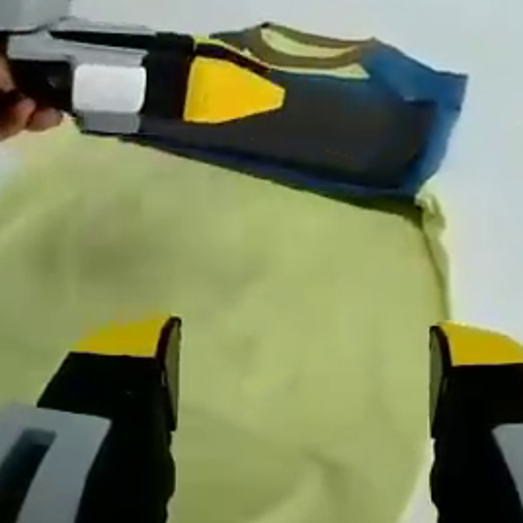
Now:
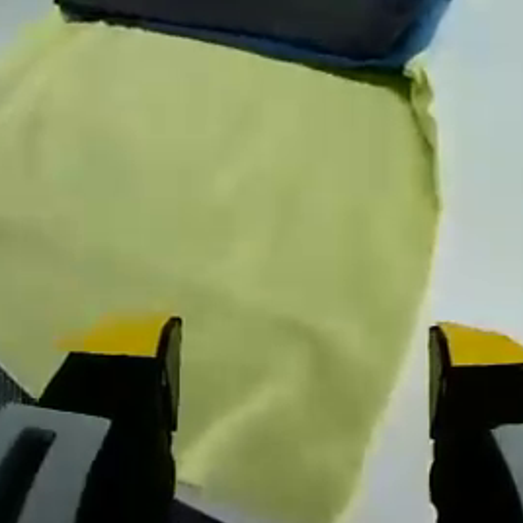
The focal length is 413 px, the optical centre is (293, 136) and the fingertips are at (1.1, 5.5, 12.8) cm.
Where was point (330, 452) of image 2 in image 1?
out of view
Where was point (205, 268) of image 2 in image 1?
[217, 397]
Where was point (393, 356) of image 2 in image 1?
[405, 478]
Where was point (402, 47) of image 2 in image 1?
[414, 173]
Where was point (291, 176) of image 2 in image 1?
[307, 309]
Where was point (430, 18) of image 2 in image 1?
[440, 135]
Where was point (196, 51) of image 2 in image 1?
[210, 176]
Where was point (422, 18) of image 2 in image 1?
[433, 137]
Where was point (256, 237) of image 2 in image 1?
[270, 370]
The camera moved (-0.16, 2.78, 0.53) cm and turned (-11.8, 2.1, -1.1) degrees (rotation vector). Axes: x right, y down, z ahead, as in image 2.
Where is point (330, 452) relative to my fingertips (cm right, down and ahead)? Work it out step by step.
Match in image 1: out of view, so can't triangulate
Estimated depth ≈ 13.0 cm
Right of the camera ≈ 1.5 cm
Down from the camera ≈ 12.7 cm
Offset = (right, down, depth) - fingertips = (1.5, 12.7, 13.0) - (1.1, 5.5, 12.8) = (0.4, 7.2, 0.2) cm
Would closing now pinch that exact spot? no
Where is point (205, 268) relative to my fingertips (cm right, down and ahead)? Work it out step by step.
Match in image 1: (217, 397)
Lens distortion: too large to triangulate
Estimated depth ≈ 18.3 cm
Right of the camera ≈ -4.1 cm
Down from the camera ≈ 6.1 cm
Offset = (right, down, depth) - fingertips = (-4.1, 6.1, 18.3) - (1.1, 5.5, 12.8) = (-5.2, 0.6, 5.5) cm
Would closing now pinch that exact spot? no
